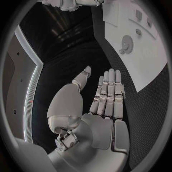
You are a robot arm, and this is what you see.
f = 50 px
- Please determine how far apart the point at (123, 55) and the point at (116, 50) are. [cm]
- 5 cm.
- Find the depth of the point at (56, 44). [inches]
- 43 in.
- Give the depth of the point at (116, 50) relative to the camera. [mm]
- 205 mm.
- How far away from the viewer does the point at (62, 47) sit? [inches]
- 47 in.
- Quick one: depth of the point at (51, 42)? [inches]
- 40 in.
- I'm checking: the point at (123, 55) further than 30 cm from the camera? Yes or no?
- No.
